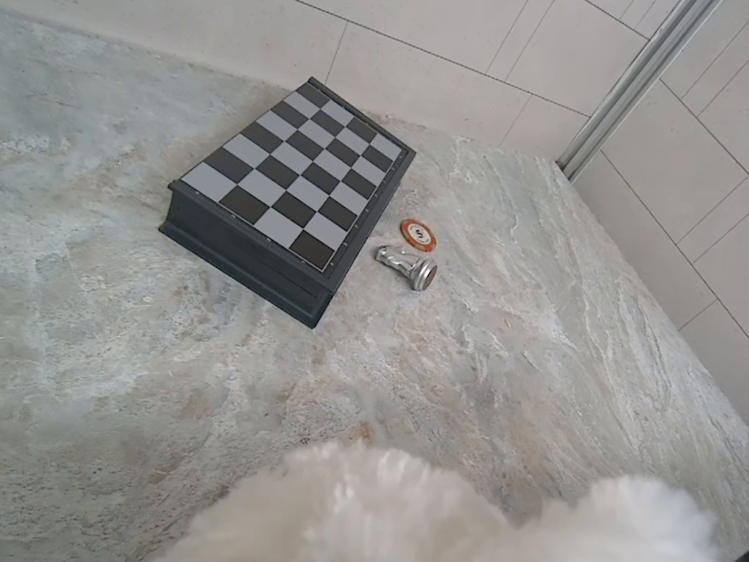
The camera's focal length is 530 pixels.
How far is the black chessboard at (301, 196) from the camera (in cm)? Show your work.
True size ~ 12.4 cm
Edge pixels: (223, 146), (366, 238)
Size in the image = sqrt((366 - 223)**2 + (238 - 146)**2) = 170 px
Depth = focal length * true size / size in the image = 530 * 12.4 / 170 = 38.7 cm
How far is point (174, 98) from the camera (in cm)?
47.0
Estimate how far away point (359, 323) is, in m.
0.426
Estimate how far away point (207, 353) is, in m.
0.340
